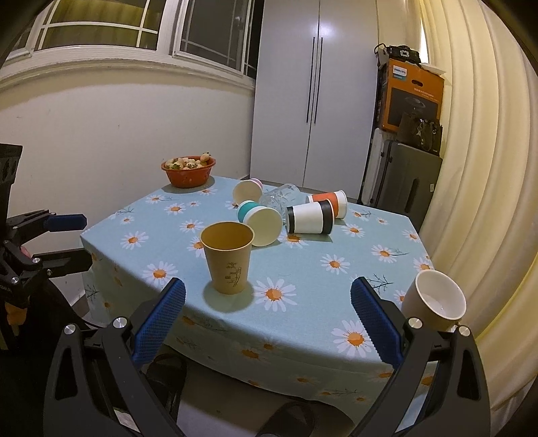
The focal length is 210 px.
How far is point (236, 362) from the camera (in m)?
0.294
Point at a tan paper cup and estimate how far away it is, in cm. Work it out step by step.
Position in the image: (227, 241)
Edges: (218, 291), (229, 221)
Apparent span = √((229 − 218)² + (291 − 221)²) = 71 px
True span ≈ 10.1 cm
Distance from the camera = focal length × true span ÷ apparent span = 210 × 10.1 ÷ 71 = 29.9 cm
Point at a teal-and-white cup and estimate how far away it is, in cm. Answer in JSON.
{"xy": [264, 220], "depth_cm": 37.0}
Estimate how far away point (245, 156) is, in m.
1.785
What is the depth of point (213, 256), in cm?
24.0
